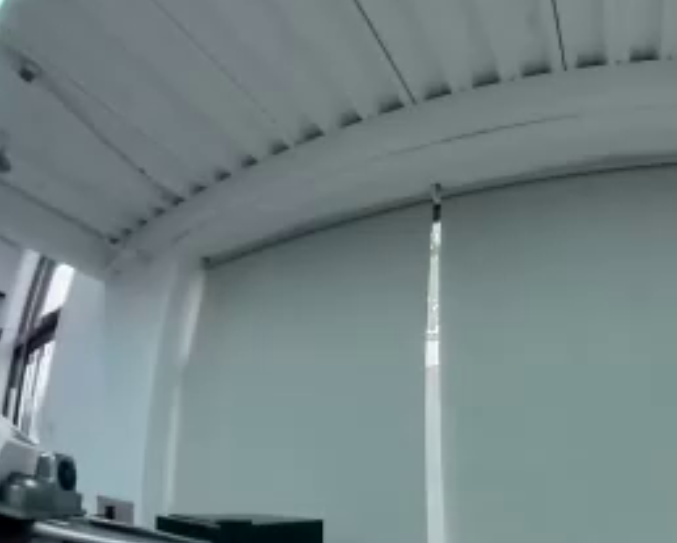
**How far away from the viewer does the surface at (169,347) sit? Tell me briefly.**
The surface at (169,347) sits 2.75 m from the camera.

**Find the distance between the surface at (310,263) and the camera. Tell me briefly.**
The z-distance from the camera to the surface at (310,263) is 2.43 m.

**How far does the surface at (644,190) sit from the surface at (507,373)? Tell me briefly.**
Going straight from the surface at (507,373) to the surface at (644,190) covers 1.05 m.

